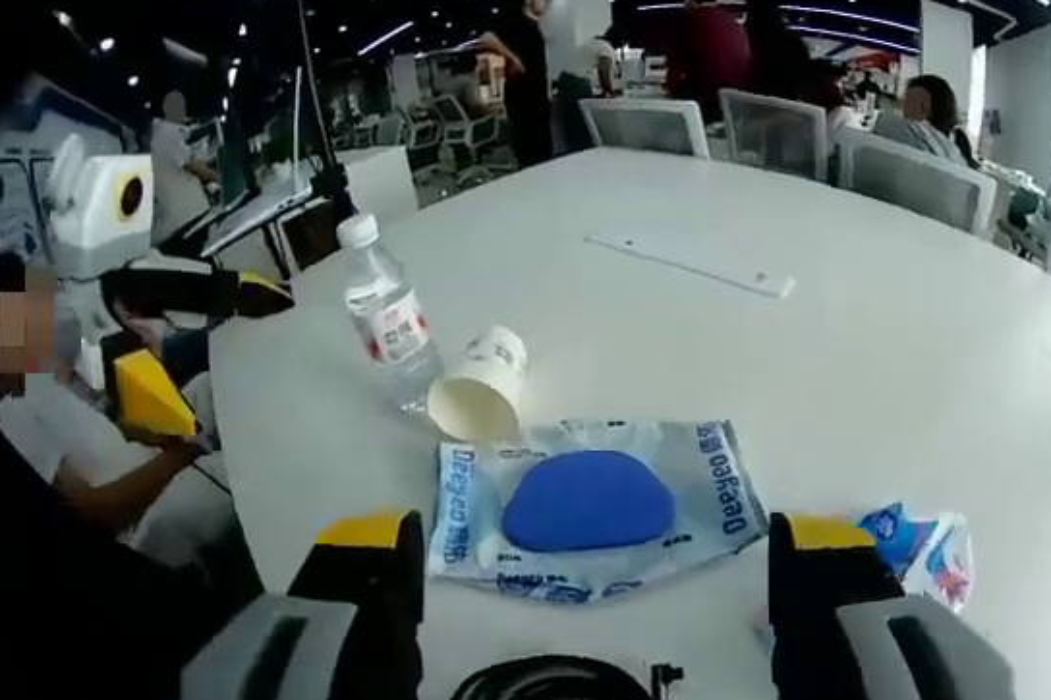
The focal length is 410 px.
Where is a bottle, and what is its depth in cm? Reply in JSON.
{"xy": [383, 306], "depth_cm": 28.6}
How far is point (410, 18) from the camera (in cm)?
379.2
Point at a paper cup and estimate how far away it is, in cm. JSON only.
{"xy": [472, 399], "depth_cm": 30.7}
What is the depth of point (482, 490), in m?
0.283
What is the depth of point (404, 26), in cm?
381.8
